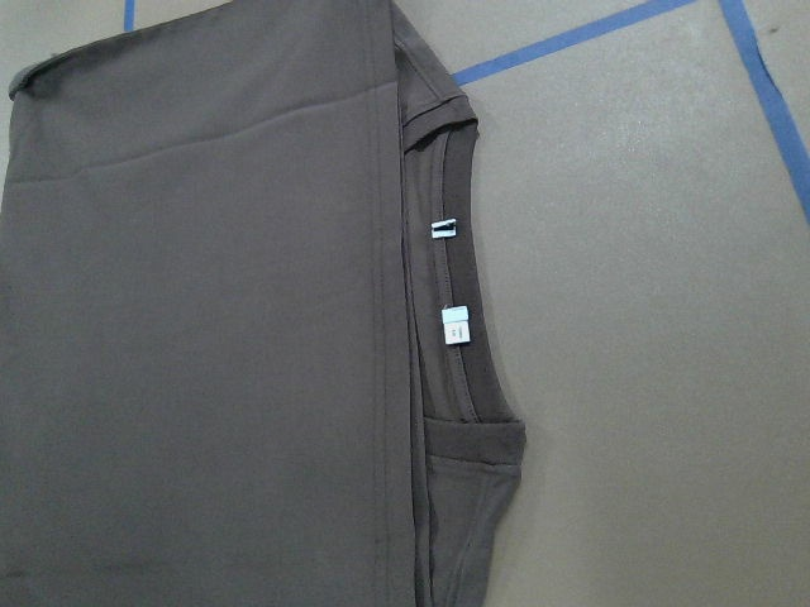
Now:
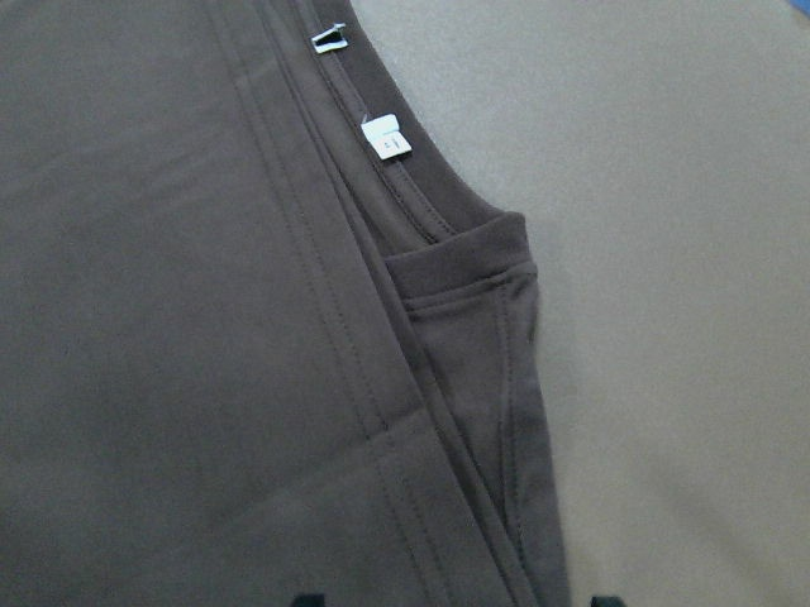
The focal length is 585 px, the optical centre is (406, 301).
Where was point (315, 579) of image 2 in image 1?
out of view
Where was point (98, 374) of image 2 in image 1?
[244, 432]
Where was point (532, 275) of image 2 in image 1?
[511, 476]
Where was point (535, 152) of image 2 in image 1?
[559, 371]
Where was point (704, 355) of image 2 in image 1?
[615, 580]
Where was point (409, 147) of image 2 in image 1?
[468, 338]
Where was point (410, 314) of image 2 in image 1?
[429, 467]
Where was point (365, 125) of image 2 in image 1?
[444, 311]
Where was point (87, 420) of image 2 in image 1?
[233, 460]
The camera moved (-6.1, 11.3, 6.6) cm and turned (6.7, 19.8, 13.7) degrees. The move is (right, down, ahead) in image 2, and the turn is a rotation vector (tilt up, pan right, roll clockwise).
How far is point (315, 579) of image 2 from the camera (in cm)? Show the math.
Match in image 1: out of view, so can't triangulate
Depth by eye ≈ 16.7 cm
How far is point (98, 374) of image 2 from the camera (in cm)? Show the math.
Match in image 1: (244, 432)
Lens distortion: small
With the camera's turn undone = (244, 432) rotated by (-6.7, -19.8, -13.7) degrees = (38, 606)
Parallax in y = 606 − 374 = 232 px
Pixels from centre = 606 − 301 = 305 px
Depth = (focal length × move down − pixels from centre × move ahead) / parallax = (585 × 11.3 − 305 × 6.6) / 232 = (6610.5 − 2013) / 232 = 4597.5 / 232 = 19.8 cm
